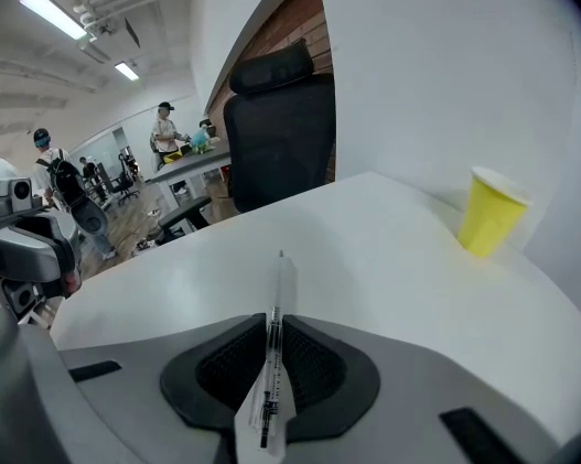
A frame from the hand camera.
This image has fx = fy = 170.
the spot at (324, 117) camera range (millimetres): 449
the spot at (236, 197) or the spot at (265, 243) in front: spot at (265, 243)
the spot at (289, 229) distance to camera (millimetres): 197
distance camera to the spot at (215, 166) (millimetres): 826
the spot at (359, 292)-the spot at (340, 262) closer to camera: spot at (359, 292)
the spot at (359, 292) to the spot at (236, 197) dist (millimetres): 751
